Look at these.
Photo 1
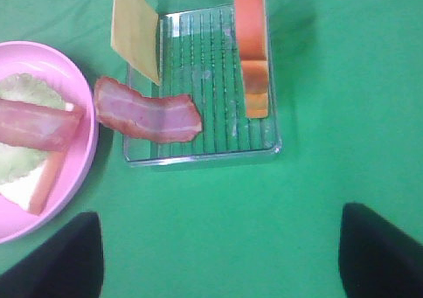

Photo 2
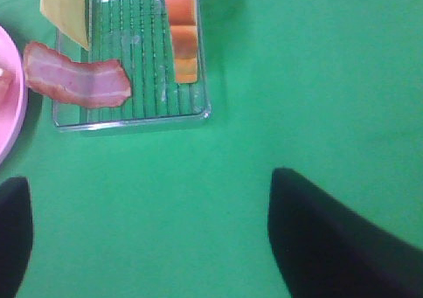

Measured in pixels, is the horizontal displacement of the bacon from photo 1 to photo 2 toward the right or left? left
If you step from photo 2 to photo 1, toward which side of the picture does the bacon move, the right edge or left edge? right edge
